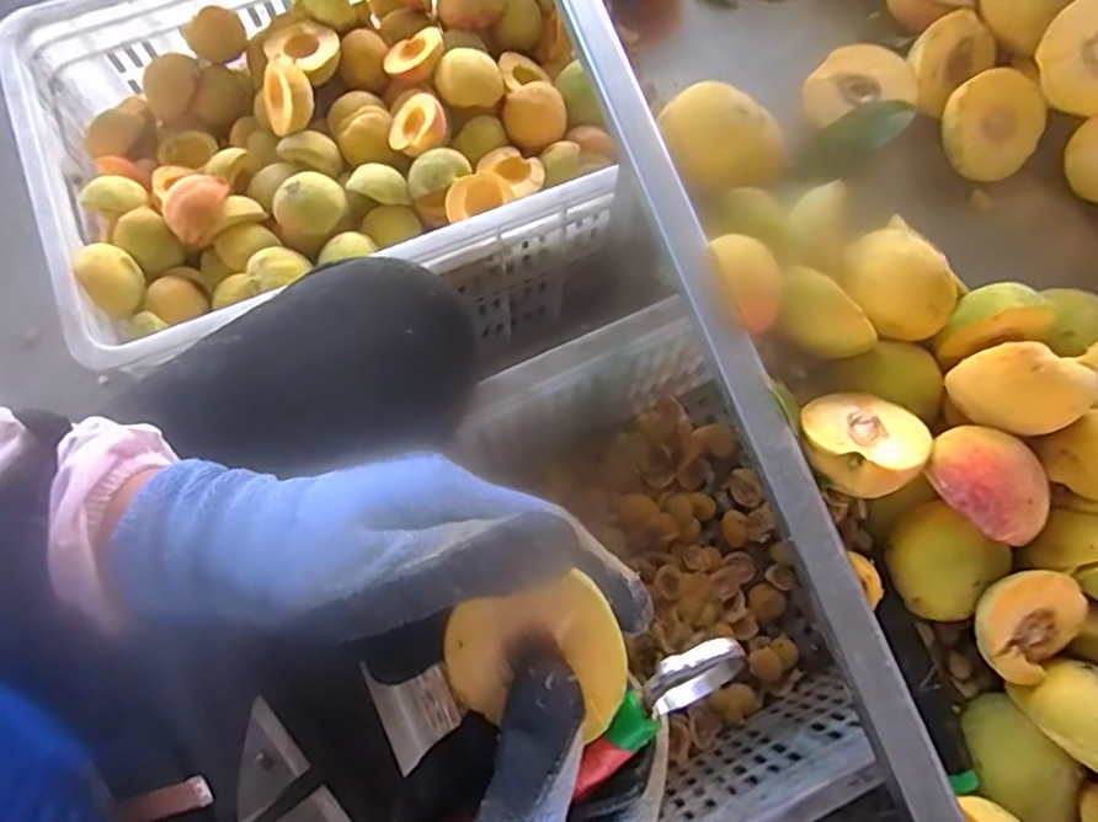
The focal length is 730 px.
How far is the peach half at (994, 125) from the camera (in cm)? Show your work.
Endpoints: (993, 68), (993, 182)
Actual size ≈ 7.0 cm
Size in the image = 182 - 68 = 114 px
Depth = focal length * actual size / size in the image = 730 * 7.0 / 114 = 44.8 cm
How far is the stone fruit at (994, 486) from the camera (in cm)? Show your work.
Endpoints: (937, 435), (1045, 524)
Actual size ≈ 6.5 cm
Size in the image = sqrt((1045 - 937)^2 + (524 - 435)^2) = 140 px
Depth = focal length * actual size / size in the image = 730 * 6.5 / 140 = 33.9 cm
